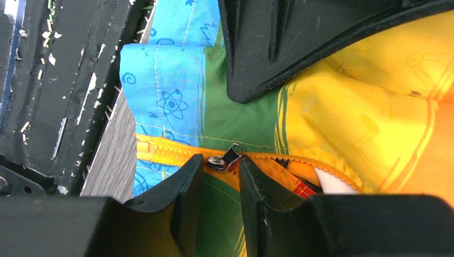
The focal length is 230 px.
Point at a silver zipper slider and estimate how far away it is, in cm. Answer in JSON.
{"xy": [219, 163], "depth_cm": 14.0}
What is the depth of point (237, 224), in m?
0.138
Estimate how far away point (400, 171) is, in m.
0.091
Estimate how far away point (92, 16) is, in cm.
13.6
